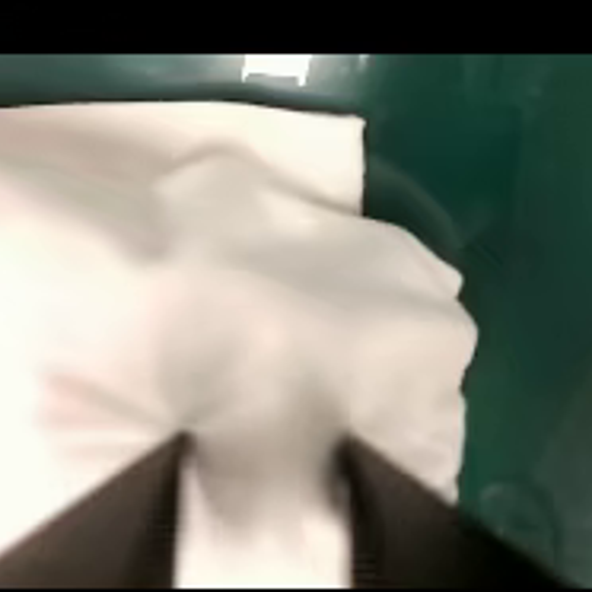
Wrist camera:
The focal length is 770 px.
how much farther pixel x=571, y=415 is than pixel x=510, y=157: 38 millimeters
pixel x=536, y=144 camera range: 199 millimeters
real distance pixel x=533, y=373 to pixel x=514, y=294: 29 millimeters
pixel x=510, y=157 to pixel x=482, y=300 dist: 42 millimeters
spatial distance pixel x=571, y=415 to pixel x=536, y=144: 89 millimeters
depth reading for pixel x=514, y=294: 218 millimeters
